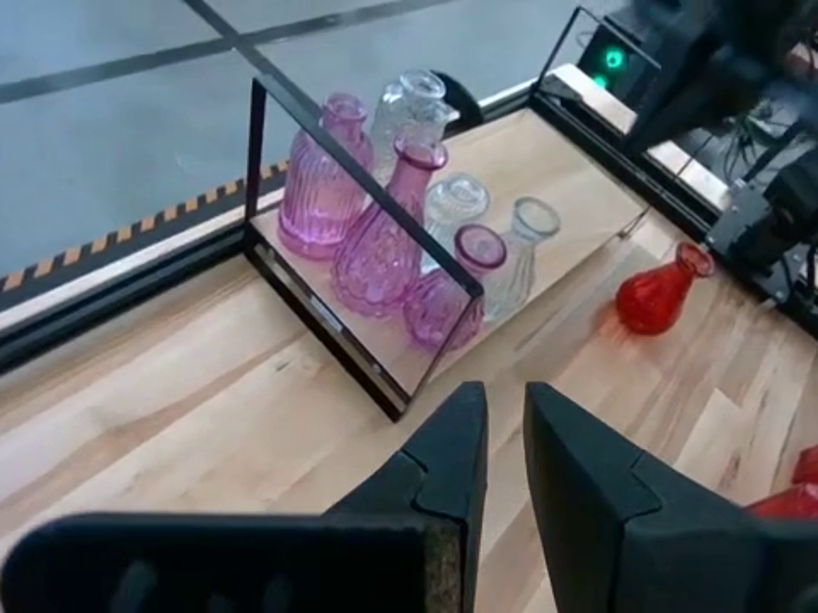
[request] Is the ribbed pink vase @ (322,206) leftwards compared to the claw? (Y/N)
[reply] Y.
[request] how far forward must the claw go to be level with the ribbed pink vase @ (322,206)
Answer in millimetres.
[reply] 314 mm.
